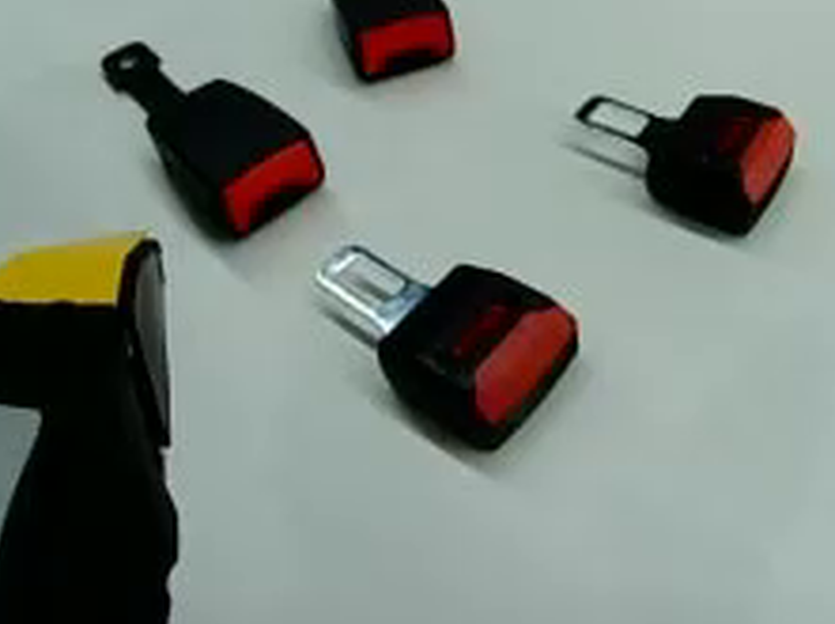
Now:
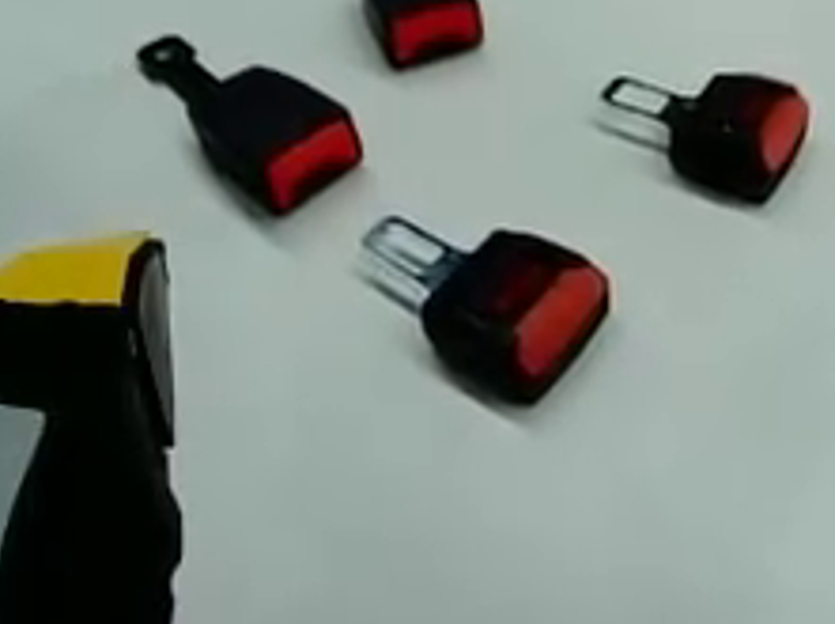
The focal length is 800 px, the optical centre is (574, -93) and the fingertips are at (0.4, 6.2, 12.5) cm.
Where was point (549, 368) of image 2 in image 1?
[510, 415]
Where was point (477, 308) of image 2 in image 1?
[435, 352]
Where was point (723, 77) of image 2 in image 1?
[705, 98]
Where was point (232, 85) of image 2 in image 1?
[195, 98]
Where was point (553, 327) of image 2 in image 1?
[515, 372]
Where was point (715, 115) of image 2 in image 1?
[695, 142]
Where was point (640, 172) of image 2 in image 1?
[615, 197]
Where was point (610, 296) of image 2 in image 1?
[578, 338]
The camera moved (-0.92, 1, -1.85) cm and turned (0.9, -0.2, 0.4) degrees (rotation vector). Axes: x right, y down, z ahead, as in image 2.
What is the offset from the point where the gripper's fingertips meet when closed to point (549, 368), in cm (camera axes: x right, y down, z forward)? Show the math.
Match in image 1: (510, 415)
Lens distortion: too large to triangulate
Depth ≈ 22.1 cm
Right of the camera ≈ -0.8 cm
Down from the camera ≈ 14.5 cm
From the fingertips = (right, down, depth) - fingertips = (-0.8, 14.5, 22.1) - (0.4, 6.2, 12.5) = (-1.2, 8.3, 9.6) cm
Between the fingers? no
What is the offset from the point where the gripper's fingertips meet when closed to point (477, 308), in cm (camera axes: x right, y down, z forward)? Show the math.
Match in image 1: (435, 352)
Lens distortion: too large to triangulate
Depth ≈ 22.8 cm
Right of the camera ≈ -3.1 cm
Down from the camera ≈ 12.6 cm
From the fingertips = (right, down, depth) - fingertips = (-3.1, 12.6, 22.8) - (0.4, 6.2, 12.5) = (-3.5, 6.4, 10.3) cm
Between the fingers? no
